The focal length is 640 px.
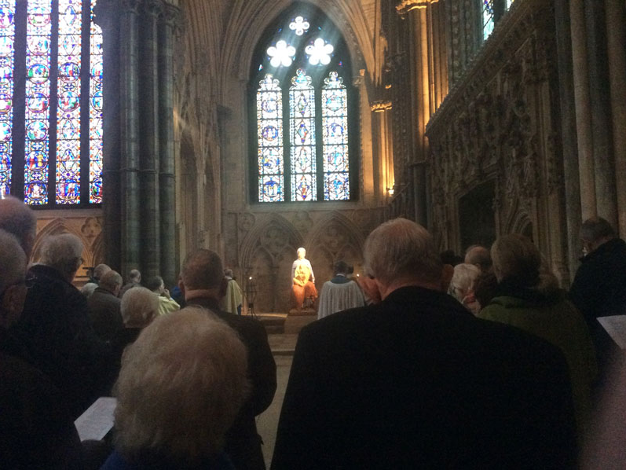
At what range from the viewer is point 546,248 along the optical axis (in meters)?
6.25

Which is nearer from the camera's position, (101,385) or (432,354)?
(432,354)

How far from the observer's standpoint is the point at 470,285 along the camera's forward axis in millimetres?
3550

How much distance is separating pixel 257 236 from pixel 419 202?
34.1 ft

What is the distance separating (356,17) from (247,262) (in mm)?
9444

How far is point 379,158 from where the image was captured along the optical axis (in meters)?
21.7

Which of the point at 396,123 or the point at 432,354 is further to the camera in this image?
the point at 396,123

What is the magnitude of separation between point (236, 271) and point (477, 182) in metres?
14.3

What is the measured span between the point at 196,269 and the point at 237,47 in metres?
21.5

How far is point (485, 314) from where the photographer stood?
260cm

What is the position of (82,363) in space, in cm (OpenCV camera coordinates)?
(-93, 52, 261)

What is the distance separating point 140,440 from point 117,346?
1.83 meters

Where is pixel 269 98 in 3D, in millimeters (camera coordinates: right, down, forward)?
(-1574, -4966, 23501)

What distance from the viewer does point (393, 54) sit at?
16.3 metres

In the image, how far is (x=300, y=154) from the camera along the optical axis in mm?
23188

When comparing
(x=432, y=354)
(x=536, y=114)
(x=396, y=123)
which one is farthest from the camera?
(x=396, y=123)

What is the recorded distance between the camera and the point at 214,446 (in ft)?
4.23

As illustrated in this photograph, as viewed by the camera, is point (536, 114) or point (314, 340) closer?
point (314, 340)

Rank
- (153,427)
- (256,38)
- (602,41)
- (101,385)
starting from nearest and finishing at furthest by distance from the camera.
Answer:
(153,427), (101,385), (602,41), (256,38)

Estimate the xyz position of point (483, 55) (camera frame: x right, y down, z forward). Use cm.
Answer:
(217, -229, 823)

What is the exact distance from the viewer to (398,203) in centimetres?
1673

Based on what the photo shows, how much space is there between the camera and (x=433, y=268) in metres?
1.68

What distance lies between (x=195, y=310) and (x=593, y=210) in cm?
440
